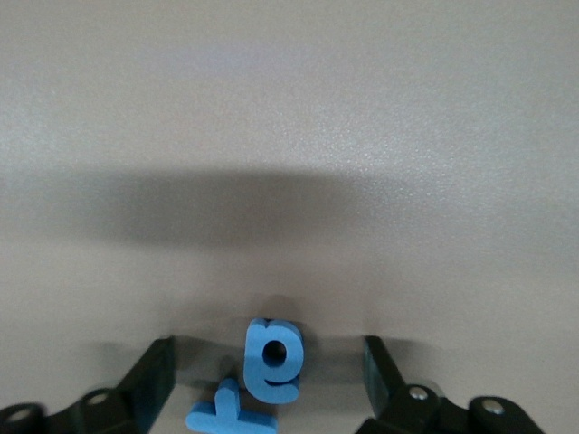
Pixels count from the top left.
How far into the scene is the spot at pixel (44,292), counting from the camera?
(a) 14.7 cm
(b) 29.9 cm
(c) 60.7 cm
a
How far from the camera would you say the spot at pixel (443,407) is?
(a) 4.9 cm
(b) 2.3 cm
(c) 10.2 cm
c
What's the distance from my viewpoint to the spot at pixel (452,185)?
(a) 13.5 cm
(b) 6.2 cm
a
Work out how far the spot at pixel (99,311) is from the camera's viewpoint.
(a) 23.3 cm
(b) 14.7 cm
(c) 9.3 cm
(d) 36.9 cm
b
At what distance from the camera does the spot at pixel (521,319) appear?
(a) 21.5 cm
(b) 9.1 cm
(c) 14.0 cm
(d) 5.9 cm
c
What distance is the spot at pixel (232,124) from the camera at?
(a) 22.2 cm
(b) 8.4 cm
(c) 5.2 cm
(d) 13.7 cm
d
